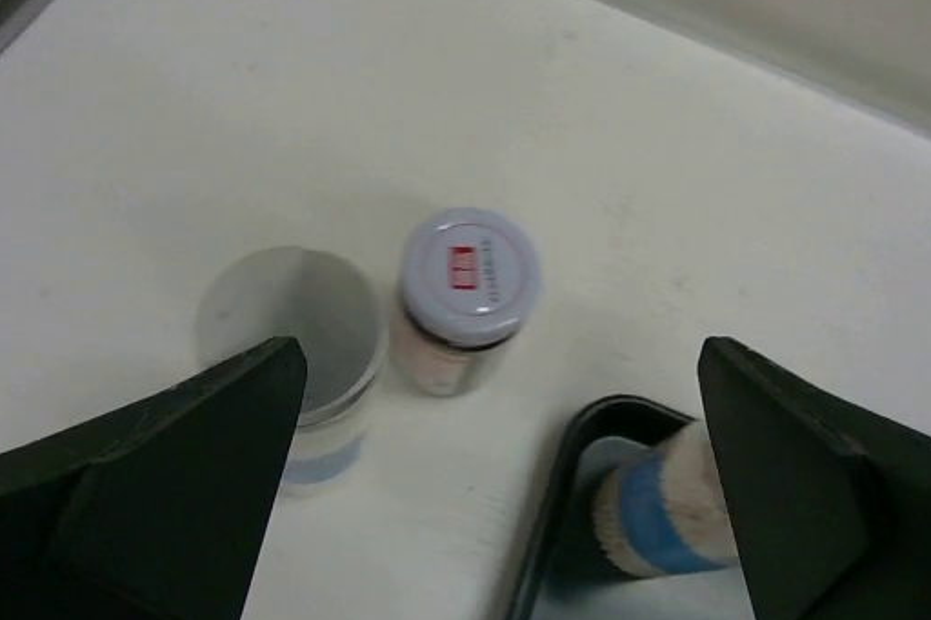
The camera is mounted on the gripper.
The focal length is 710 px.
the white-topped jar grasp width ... 2.1 in
